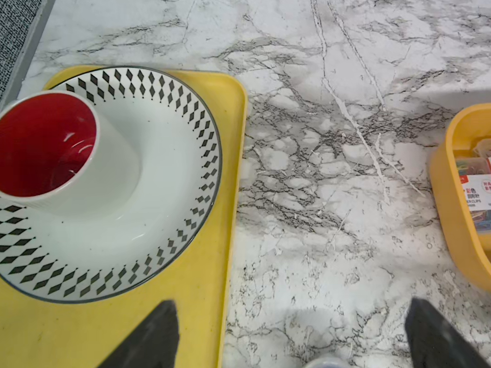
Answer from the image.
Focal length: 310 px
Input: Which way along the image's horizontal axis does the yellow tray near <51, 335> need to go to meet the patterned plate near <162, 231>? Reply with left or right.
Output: right
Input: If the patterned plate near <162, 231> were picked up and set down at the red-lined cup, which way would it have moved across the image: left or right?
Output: left
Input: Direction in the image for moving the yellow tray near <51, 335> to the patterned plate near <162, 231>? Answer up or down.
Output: up
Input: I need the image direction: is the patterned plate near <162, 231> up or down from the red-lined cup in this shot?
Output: down
